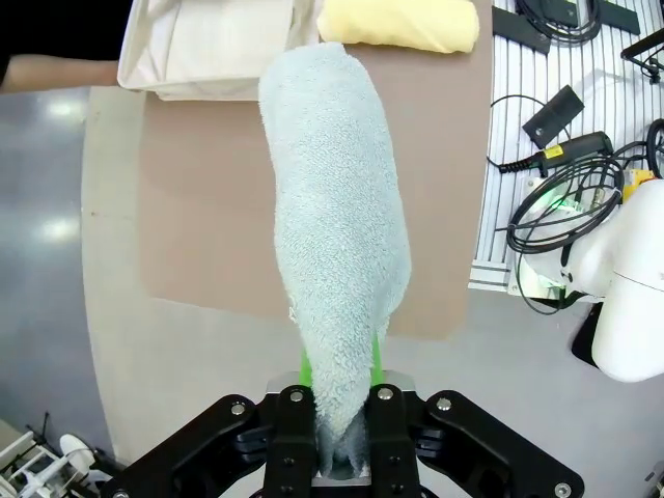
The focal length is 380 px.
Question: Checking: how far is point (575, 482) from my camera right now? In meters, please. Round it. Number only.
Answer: 0.07

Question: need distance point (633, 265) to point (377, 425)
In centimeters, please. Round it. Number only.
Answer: 39

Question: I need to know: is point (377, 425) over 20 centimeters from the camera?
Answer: no

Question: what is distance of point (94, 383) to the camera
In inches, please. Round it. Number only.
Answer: 73

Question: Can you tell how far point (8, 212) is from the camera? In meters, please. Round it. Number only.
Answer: 1.78

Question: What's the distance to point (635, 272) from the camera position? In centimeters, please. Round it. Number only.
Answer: 31

